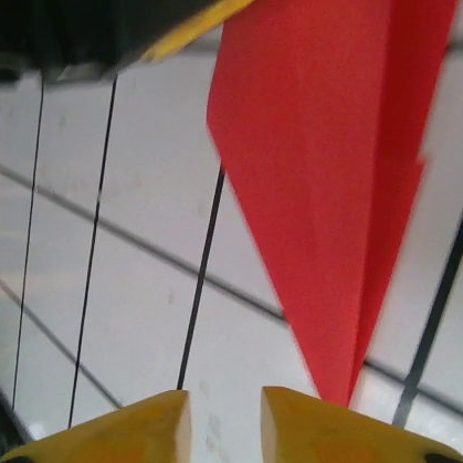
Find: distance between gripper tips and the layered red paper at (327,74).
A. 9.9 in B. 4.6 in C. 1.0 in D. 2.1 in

B.

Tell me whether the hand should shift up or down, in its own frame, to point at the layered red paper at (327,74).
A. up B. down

A.

